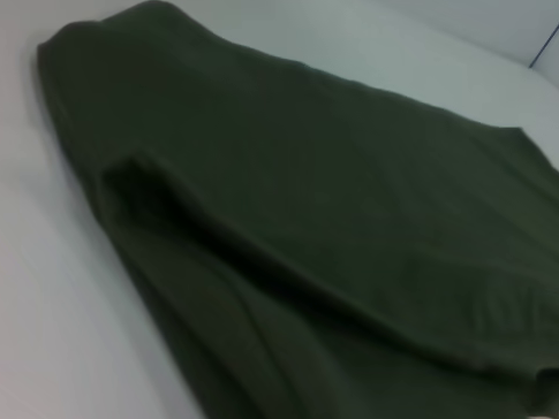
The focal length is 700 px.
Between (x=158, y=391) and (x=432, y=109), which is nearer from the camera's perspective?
(x=158, y=391)

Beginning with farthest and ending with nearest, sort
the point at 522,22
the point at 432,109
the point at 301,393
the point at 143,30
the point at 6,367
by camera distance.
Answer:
the point at 522,22
the point at 432,109
the point at 143,30
the point at 301,393
the point at 6,367

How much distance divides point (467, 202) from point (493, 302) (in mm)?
132

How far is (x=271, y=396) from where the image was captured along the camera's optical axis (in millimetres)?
255

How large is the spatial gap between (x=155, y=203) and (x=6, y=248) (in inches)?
3.02

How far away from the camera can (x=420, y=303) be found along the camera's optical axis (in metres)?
0.35

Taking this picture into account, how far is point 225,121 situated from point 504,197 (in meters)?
0.25

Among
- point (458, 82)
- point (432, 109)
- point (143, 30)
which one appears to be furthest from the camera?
point (458, 82)

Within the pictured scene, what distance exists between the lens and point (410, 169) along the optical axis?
51.2 centimetres

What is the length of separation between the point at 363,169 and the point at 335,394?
0.23 m

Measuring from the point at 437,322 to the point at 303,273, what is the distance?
7.8 centimetres

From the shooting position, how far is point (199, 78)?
46.6cm

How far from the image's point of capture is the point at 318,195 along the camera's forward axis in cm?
40.6

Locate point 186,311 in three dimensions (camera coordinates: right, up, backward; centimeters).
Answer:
(-3.6, -3.9, -26.8)

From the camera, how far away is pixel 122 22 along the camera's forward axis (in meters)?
0.48

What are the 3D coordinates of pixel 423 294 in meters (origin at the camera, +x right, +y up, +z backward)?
(0.074, -0.044, -0.364)

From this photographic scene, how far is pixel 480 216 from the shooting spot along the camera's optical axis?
49.5 centimetres

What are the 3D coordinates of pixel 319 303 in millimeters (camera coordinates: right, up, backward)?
(18, -42, -314)

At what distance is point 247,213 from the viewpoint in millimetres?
347

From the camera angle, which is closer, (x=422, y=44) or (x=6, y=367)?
(x=6, y=367)

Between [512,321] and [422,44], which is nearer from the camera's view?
[512,321]

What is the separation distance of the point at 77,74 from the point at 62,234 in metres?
0.14

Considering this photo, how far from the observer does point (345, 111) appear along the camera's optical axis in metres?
0.55
